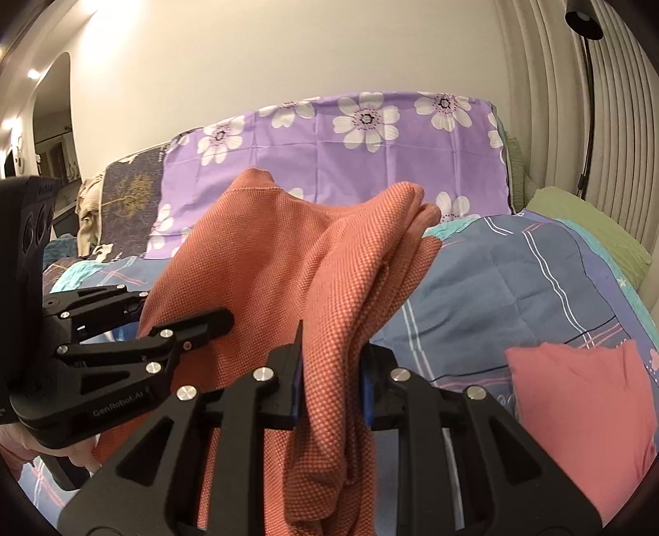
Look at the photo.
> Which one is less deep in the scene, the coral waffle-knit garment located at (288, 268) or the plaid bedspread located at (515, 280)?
The coral waffle-knit garment is nearer the lens.
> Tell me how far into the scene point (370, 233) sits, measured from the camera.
I'd say 10.3 cm.
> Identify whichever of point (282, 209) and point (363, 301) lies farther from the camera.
Point (282, 209) lies farther out.
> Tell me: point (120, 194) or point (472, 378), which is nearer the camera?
Point (472, 378), by the look of it.
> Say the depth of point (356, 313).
About 8.5 cm.
